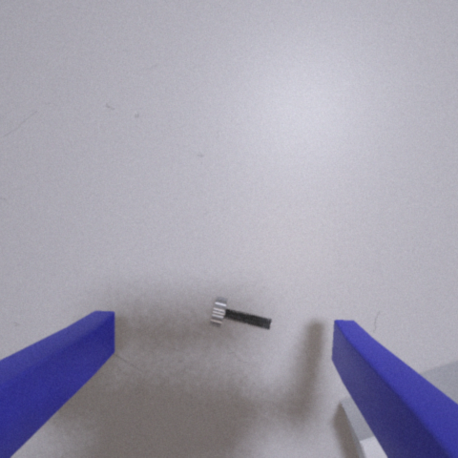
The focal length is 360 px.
Prompt: Report the distance the bolt lies ahead of the fingertips along the gripper's heading. Report lengths in cm. Digits only.
Response: 2.5

Prompt: In the direction the gripper is pointing, how far off is pixel column 77, row 420, in cm? Digits only.
Response: 3.1

Prompt: How far should you strafe to line up with pixel column 370, row 196, in cm? Digits only. Count right as positive.
Response: 7.1

Prompt: Where is pixel column 77, row 420 left-right relative to the gripper fingers, and how far, in cm? Digits only. Positive means right.
Response: -7.9

Prompt: In the robot's wrist image, does the tool tip move up or down to aim at pixel column 77, row 420?
Response: down

Prompt: how much further forward from the gripper tips to pixel column 370, row 196
Report lengths in cm. Digits only.
Response: 3.6

Prompt: Quick one: lateral offset from the jaws to the bolt, in cm? Digits only. Use signs: + is right.
Response: 0.8

